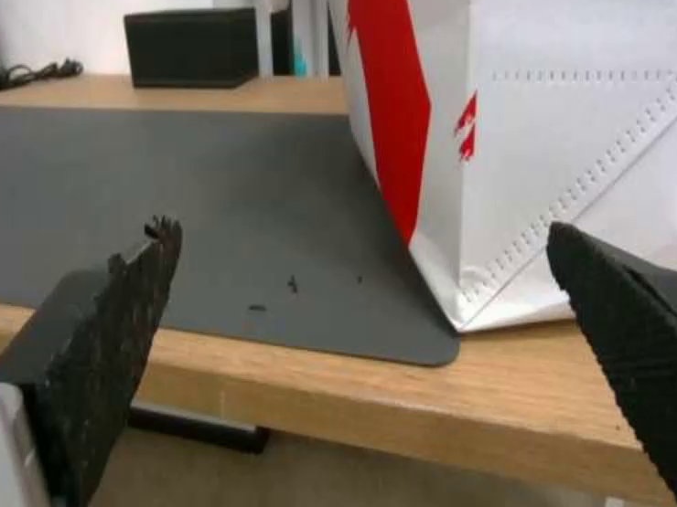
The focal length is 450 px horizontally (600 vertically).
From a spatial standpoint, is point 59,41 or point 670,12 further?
point 59,41

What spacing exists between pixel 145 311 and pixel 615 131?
7.70 inches

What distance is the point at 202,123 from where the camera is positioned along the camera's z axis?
0.572 meters

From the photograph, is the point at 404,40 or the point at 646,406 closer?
the point at 646,406

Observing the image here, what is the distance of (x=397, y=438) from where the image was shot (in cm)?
19.9

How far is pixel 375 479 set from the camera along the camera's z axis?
1.175 meters

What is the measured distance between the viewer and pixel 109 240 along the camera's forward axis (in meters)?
0.333

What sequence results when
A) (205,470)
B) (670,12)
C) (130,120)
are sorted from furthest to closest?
1. (205,470)
2. (130,120)
3. (670,12)

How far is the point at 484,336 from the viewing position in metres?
0.221

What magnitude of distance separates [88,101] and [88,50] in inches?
13.93

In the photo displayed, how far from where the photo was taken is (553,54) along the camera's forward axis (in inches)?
7.60

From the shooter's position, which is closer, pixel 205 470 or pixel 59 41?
pixel 59 41

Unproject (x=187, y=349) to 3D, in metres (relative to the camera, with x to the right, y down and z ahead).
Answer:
(-0.077, 0.036, 0.225)

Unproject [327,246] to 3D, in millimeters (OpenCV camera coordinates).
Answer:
(-8, -3, 297)

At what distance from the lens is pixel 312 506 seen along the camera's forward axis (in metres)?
1.114

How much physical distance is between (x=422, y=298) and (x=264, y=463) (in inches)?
41.97

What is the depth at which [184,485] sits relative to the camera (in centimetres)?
115.6

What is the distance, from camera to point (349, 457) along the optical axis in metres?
1.219

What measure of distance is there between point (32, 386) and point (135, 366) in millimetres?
28

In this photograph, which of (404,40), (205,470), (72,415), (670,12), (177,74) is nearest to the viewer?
(72,415)

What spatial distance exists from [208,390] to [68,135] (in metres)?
0.448

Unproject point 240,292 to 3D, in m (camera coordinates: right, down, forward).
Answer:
(-0.057, 0.017, 0.258)

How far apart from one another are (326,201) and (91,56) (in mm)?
865
